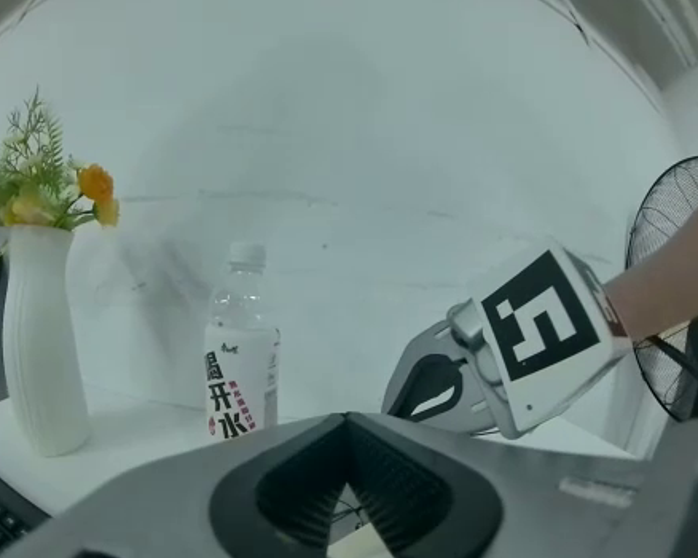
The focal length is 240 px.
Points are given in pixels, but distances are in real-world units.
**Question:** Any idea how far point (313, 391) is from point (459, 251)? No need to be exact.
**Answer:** 30 cm

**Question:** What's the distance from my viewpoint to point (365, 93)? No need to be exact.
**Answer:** 34 cm

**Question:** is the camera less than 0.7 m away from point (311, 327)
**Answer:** yes

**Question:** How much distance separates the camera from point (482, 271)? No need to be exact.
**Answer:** 36 cm

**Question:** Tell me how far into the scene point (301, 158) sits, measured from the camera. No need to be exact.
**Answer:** 32 cm

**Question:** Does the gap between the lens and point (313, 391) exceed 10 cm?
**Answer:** yes

